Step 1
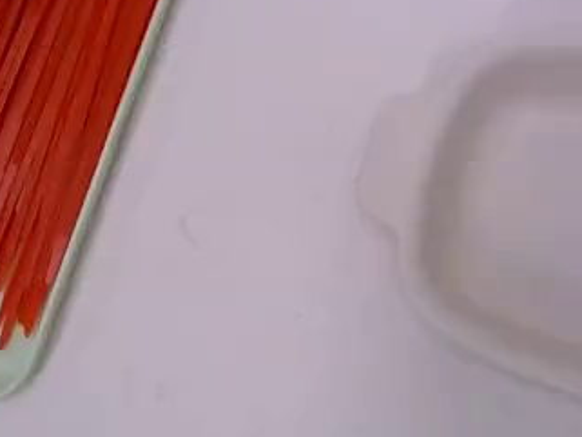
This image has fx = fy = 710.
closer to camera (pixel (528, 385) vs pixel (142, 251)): Pixel (528, 385).
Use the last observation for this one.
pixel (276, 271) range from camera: 355 millimetres.
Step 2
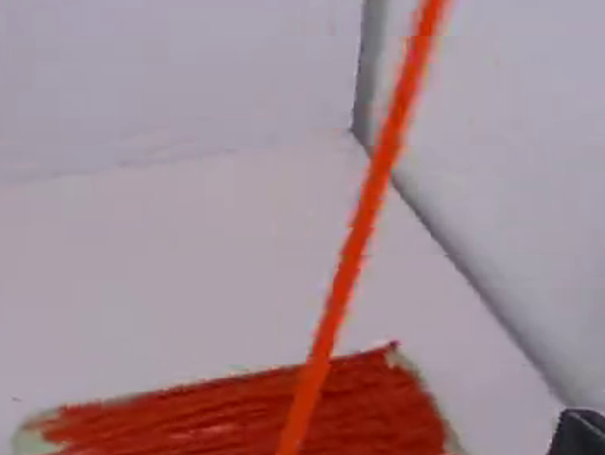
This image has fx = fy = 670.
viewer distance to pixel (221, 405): 606 millimetres.
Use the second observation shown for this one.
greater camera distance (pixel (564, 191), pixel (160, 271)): Pixel (160, 271).
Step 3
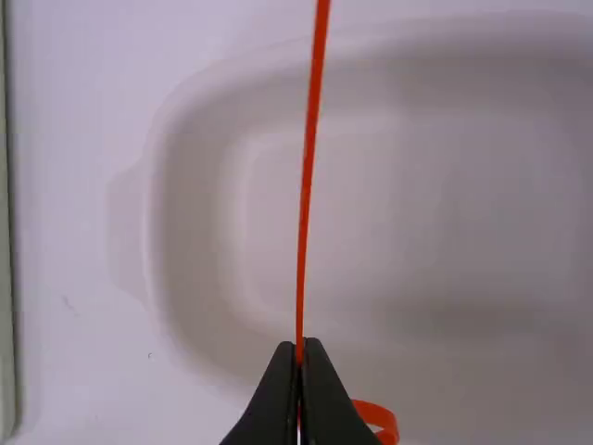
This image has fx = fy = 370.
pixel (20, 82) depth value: 251 millimetres.
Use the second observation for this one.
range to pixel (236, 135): 954 millimetres.
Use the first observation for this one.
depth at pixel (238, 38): 382 millimetres.
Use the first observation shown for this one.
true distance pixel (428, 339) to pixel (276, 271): 81 millimetres.
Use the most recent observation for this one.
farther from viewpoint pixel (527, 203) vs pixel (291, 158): Pixel (291, 158).
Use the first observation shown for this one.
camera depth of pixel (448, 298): 319 millimetres.
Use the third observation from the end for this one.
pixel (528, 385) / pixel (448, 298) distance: 54 millimetres.
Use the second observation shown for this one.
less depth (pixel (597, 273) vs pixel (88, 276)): Pixel (597, 273).
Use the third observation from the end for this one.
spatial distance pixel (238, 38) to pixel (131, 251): 127 millimetres.
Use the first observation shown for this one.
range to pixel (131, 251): 373 millimetres.
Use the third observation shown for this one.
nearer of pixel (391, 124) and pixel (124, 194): Pixel (391, 124).
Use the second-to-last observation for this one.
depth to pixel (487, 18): 710 millimetres.
